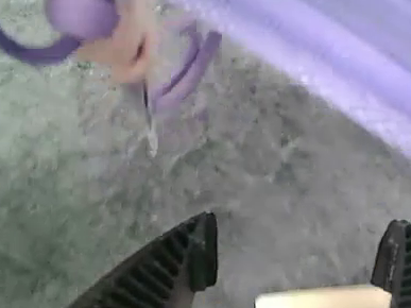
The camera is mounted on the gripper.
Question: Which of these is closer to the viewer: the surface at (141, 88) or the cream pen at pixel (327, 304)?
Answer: The cream pen at pixel (327, 304) is closer to the camera.

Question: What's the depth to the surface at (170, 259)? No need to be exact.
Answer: 0.11 m or so.

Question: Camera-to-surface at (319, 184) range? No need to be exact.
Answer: Looks like 0.23 m.

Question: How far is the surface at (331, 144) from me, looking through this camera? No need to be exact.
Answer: 0.23 m from the camera.

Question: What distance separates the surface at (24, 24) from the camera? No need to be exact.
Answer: It's roughly 0.26 m from the lens.

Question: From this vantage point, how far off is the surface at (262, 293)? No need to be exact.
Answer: Somewhere near 0.22 m.

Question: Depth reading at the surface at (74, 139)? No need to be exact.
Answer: 0.24 m from the camera.

